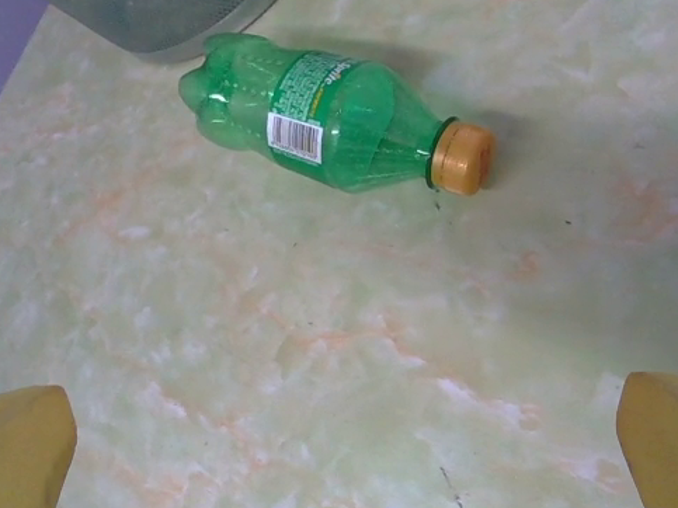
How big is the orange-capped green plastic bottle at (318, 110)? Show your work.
Physical size ≈ 14.9 cm
Opposite edges: (201, 67), (487, 173)
Apparent size = √((487 − 201)² + (173 − 67)²) = 305 px
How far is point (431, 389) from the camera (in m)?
0.225
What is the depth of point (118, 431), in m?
0.302
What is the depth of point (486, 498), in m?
0.199
